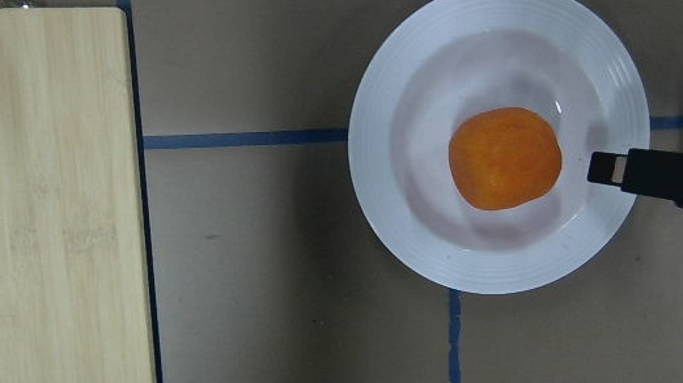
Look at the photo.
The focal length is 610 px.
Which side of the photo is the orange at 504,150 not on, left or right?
left
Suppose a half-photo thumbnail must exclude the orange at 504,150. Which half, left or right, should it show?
left
